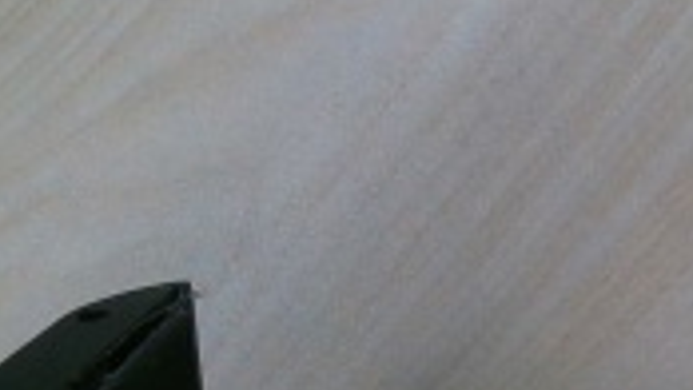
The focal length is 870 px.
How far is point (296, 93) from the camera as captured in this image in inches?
5.53

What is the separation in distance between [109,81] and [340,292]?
0.051 m

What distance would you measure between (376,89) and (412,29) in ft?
0.036

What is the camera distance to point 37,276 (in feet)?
0.469

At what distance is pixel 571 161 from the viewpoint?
4.98 inches

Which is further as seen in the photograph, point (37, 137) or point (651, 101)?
point (37, 137)

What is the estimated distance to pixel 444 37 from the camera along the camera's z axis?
0.448ft

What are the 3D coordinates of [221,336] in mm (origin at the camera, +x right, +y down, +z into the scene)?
(-18, 21, 133)

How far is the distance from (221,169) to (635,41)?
0.218 ft

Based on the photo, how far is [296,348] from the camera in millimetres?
130

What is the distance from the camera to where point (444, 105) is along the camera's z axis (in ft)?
0.439

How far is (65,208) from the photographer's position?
0.475 ft

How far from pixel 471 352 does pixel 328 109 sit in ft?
0.144

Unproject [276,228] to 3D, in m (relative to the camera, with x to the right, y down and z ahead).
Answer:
(-0.010, 0.005, 0.135)

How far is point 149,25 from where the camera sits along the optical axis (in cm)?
15.0

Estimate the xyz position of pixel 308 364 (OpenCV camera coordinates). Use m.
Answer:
(-0.005, 0.025, 0.129)

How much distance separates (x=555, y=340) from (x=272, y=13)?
2.69 inches

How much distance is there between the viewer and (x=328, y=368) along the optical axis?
0.128 meters
